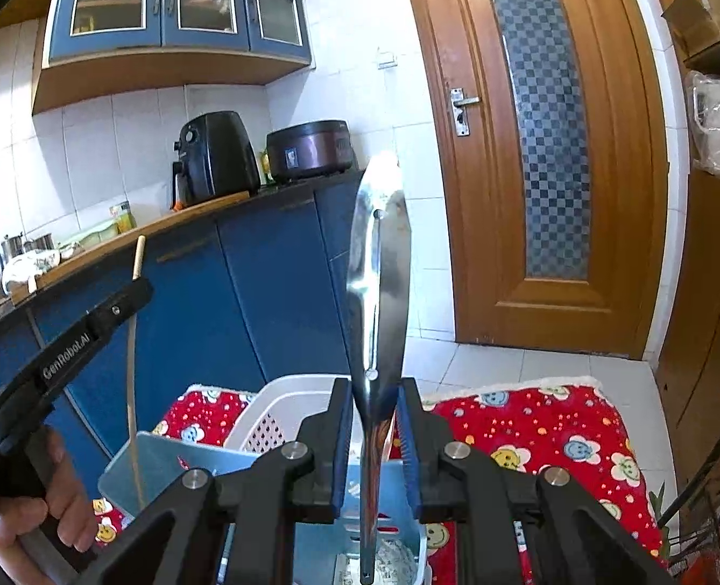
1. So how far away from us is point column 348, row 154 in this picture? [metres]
The distance between the lens and point column 348, row 154 is 1.147 m.
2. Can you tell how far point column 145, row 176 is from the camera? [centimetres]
The range from the camera to point column 145, row 176 is 93.6 cm.
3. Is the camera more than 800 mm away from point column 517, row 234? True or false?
True.
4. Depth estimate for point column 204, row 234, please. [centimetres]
The estimated depth of point column 204, row 234 from the camera is 67.1 cm.
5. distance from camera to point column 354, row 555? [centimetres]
From the lens, point column 354, row 555 is about 18.9 cm away.
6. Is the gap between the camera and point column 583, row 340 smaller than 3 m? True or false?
True.
